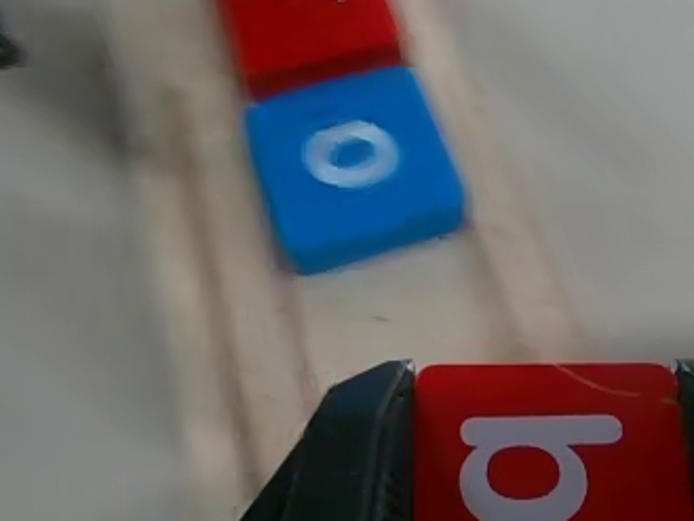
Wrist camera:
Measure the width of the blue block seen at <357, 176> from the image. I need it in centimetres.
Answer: Probably around 3.0 cm.
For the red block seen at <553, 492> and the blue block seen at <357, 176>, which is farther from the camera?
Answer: The blue block, it's more distant.
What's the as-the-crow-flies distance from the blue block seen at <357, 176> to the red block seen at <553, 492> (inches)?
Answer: Just about 2.6 in.
